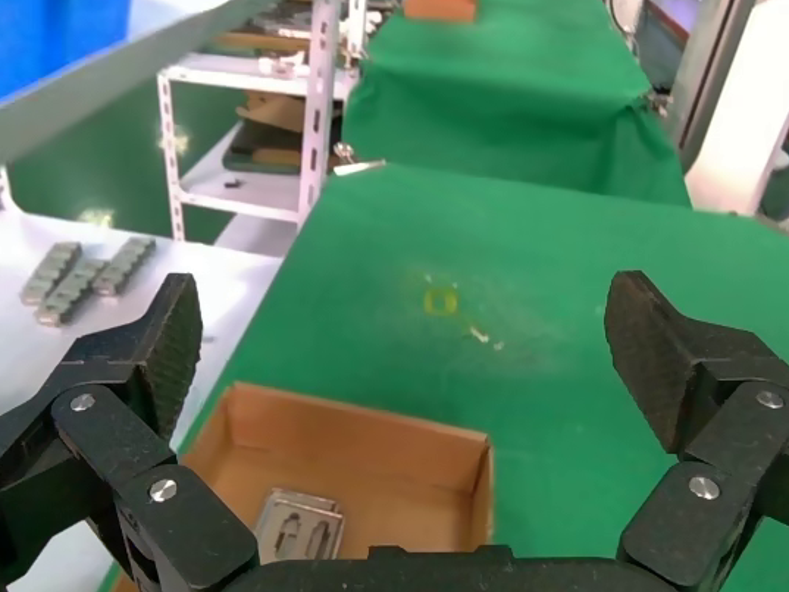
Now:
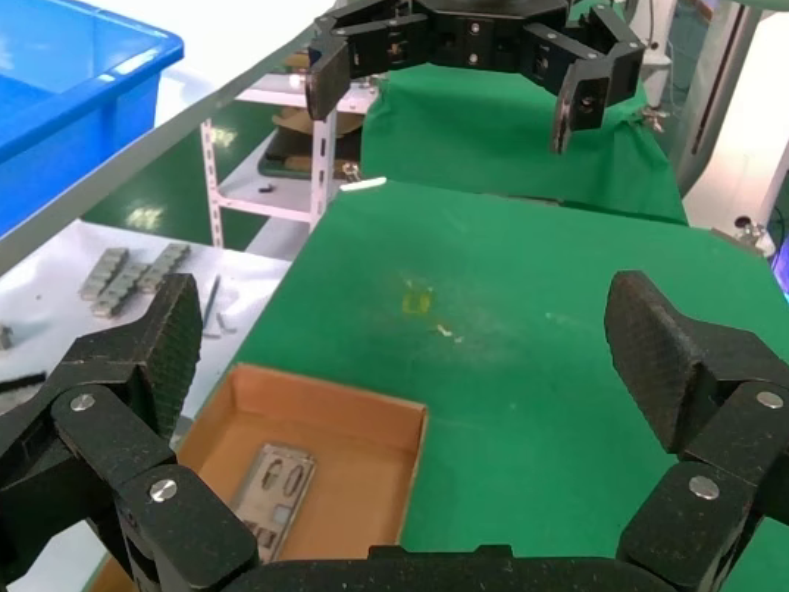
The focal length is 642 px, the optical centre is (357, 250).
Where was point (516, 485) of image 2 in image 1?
[604, 535]
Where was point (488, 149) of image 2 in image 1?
[481, 136]
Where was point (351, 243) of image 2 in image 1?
[355, 232]
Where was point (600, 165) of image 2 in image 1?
[601, 154]
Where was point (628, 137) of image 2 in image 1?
[631, 123]
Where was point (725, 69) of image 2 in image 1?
[717, 54]
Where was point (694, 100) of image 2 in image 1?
[680, 93]
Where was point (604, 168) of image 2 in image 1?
[606, 157]
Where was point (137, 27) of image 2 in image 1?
out of view
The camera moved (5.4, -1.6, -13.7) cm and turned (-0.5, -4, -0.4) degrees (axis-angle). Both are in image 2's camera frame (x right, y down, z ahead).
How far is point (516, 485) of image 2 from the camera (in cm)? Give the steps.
Same point in image 1: (604, 535)
Lens distortion: small
With the camera's turn undone = (604, 535) rotated by (0.5, 4, 0.4) degrees = (654, 539)
Shift in x = 654 - 516 = 138 px
Pixels from centre = 654 - 357 = 297 px
Depth = (focal length * move right - pixels from centre * move ahead) / shift = (642 * 5.4 - 297 * (-13.7)) / 138 = (3466.8 - (-4068.9)) / 138 = 7535.7 / 138 = 54.6 cm
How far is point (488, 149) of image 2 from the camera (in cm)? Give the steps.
Same point in image 1: (481, 136)
Lens distortion: small
With the camera's turn undone = (481, 136) rotated by (0.5, 4, 0.4) degrees = (529, 129)
Shift in x = 529 - 488 = 41 px
Pixels from centre = 529 - 357 = 172 px
Depth = (focal length * move right - pixels from centre * move ahead) / shift = (642 * 5.4 - 172 * (-13.7)) / 41 = (3466.8 - (-2356.4)) / 41 = 5823.2 / 41 = 142.0 cm
